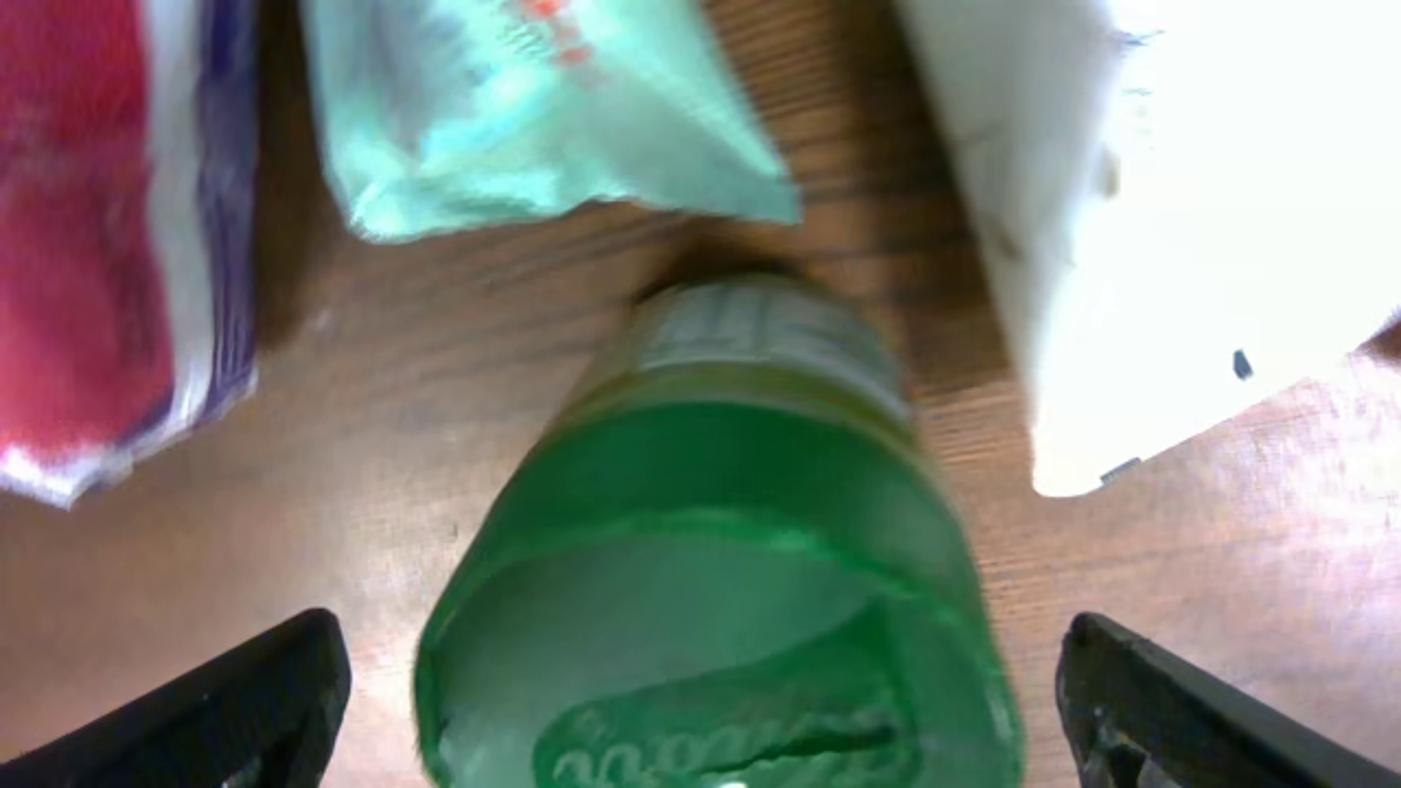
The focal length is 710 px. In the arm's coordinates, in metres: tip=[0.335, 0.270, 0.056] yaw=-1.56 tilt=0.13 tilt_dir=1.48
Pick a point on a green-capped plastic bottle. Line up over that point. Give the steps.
Green-capped plastic bottle: pixel (708, 631)
Spot straight below the gripper: (692, 653)
Offset right in the image ≈ 0.004 m
Offset up in the image ≈ 0.018 m
Image right, in the arm's axes = (cos(yaw), sin(yaw)) = (cos(-1.56), sin(-1.56)) = (0.011, -1.000)
Image up, in the arm's axes = (-sin(yaw), cos(yaw)) = (1.000, 0.011)
Move = offset right * image right + offset up * image up = 0.004 * (0.011, -1.000) + 0.018 * (1.000, 0.011) = (0.018, -0.004) m
New position = tip + move = (0.335, 0.270) + (0.018, -0.004) = (0.353, 0.266) m
Length of the move = sqrt(0.018^2 + (-0.004)^2) = 0.018 m
Lined up to begin with (within 0.02 m)? 0.018 < 0.02, so yes
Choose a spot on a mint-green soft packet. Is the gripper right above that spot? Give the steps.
Mint-green soft packet: pixel (513, 108)
Spot straight below the gripper: (692, 653)
Offset right in the image ≈ -0.026 m
Offset up in the image ≈ 0.067 m
Image right, in the arm's axes = (cos(yaw), sin(yaw)) = (cos(-1.56), sin(-1.56)) = (0.011, -1.000)
Image up, in the arm's axes = (-sin(yaw), cos(yaw)) = (1.000, 0.011)
Move = offset right * image right + offset up * image up = -0.026 * (0.011, -1.000) + 0.067 * (1.000, 0.011) = (0.067, 0.027) m
New position = tip + move = (0.335, 0.270) + (0.067, 0.027) = (0.402, 0.297) m
Length of the move = sqrt(0.067^2 + 0.027^2) = 0.072 m
Lined up (within 0.02 m)? 0.072 >= 0.02, so no
